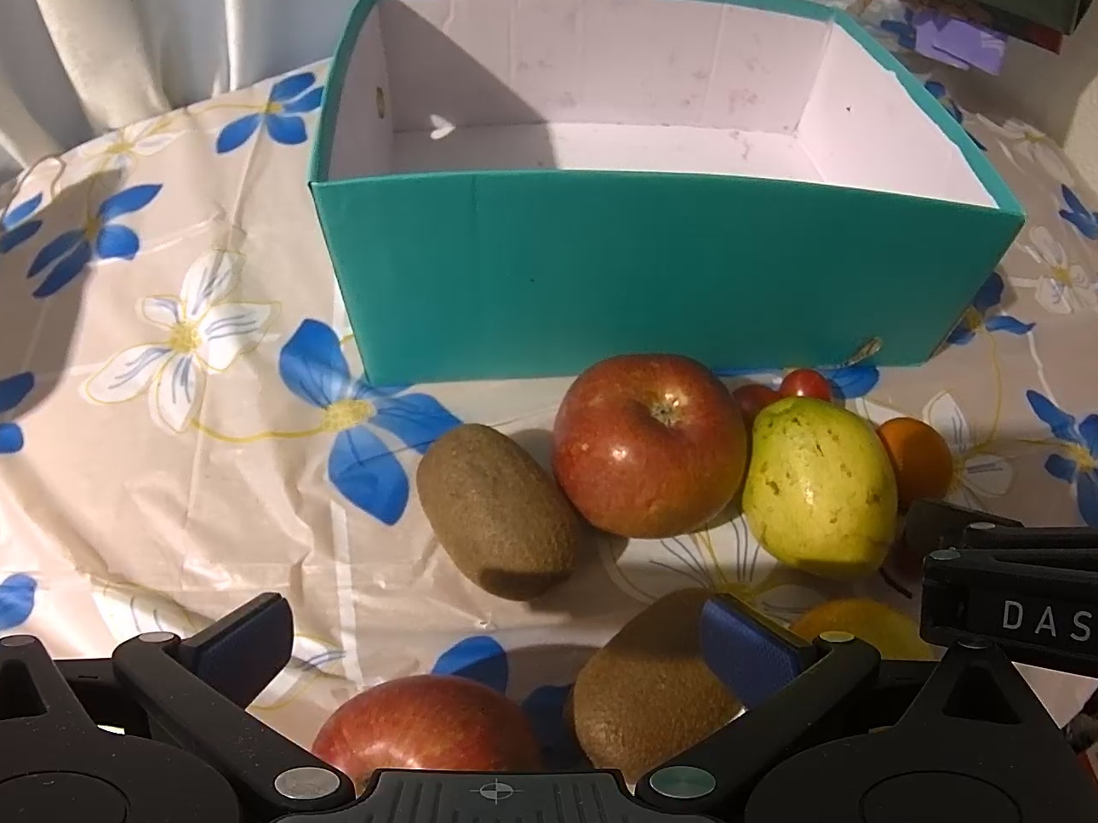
Is the red apple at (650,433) narrow enough for gripper fingers that max out at 1 inch? Yes or no?
no
Locate the red apple first; is the yellow fruit at (872,621) on its left or right side in the image?
right
In the picture, is the cherry tomato at (806,376) further left or further right than the teal box at (560,172)?
right
Taking the yellow fruit at (872,621) as the starting point, is the cherry tomato at (806,376) up or down in the frame?
up
